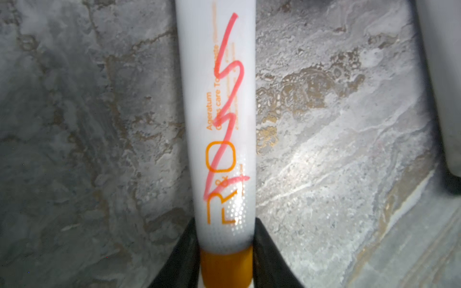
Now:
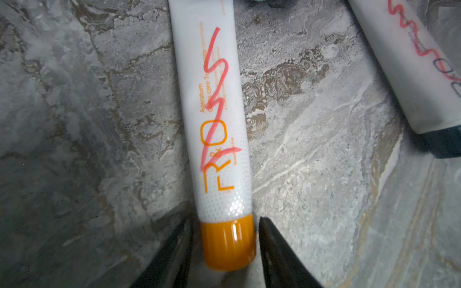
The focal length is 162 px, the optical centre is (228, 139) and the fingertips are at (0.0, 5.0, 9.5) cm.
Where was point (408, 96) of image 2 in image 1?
[455, 130]
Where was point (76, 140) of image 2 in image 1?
[73, 131]
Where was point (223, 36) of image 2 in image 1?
[241, 28]
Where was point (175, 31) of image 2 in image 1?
[180, 16]
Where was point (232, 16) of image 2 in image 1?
[254, 1]
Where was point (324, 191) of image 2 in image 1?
[325, 220]
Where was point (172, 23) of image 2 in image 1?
[176, 5]
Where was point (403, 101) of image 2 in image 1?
[447, 135]
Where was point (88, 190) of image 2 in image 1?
[85, 183]
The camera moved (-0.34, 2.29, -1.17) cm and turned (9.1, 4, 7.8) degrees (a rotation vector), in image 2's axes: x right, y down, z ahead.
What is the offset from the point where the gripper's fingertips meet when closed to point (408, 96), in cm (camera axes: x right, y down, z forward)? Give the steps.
Same point in image 1: (455, 130)
Lens distortion: small, but non-square pixels can throw off triangulation
Depth: about 11.9 cm
Right of the camera: about 13.4 cm
Down from the camera: about -2.9 cm
From the fingertips = (right, down, depth) - fingertips = (13.4, -2.9, 11.9) - (0.0, 5.0, 9.5) = (13.4, -7.9, 2.4) cm
If I closed now, would that point be between the fingertips? no
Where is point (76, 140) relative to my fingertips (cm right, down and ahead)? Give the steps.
Same point in image 1: (73, 131)
Lens distortion: small
With the camera's turn undone = (73, 131) rotated by (-9.1, -4, -7.8) degrees = (49, 181)
Disparity in y = 181 - 140 = 41 px
Pixels from centre = 181 - 139 = 42 px
Depth = (focal length * move down - pixels from centre * move ahead) / disparity = (162 * 2.29 - 42 * (-1.17)) / 41 = (370.98 - (-49.14)) / 41 = 420.12 / 41 = 10.2 cm
Right of the camera = (x - centre x) * depth / focal length = (76 - 228) * 10.2 / 162 = -9.6 cm
Down from the camera = (y - centre y) * depth / focal length = (140 - 139) * 10.2 / 162 = 0.1 cm
From the fingertips = (right, down, depth) - fingertips = (-9.6, 0.1, 10.2) - (0.0, 5.0, 9.5) = (-9.6, -4.9, 0.7) cm
If I closed now, would that point be between the fingertips? no
